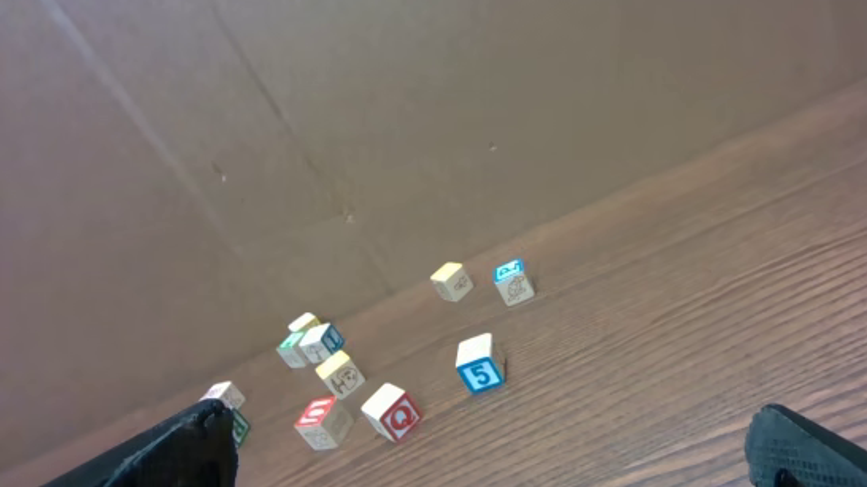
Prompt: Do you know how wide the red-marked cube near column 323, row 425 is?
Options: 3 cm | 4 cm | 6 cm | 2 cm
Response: 4 cm

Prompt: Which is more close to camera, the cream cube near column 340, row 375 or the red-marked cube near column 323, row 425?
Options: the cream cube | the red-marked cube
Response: the red-marked cube

